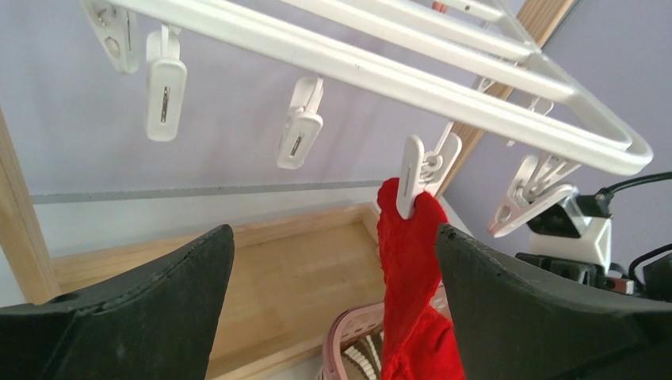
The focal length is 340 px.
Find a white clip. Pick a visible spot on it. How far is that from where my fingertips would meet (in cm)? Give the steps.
Where the fingertips would meet: pixel (334, 231), depth ≈ 14.9 cm
White clip: pixel (302, 123), depth ≈ 16.9 cm
Forward = object depth - fingertip depth = 16.9 - 14.9 = 2.0 cm
Right of the fingertips ≈ -1.6 cm
Down from the fingertips ≈ -5.1 cm
Straight-line distance = sqrt(forward^2 + right^2 + down^2) = sqrt(2.0^2 + (-1.6)^2 + (-5.1)^2) = 5.7 cm
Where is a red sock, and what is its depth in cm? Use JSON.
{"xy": [421, 356], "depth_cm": 21.2}
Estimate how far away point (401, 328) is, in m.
0.197
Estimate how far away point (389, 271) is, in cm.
21.3
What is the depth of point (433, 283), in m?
0.184
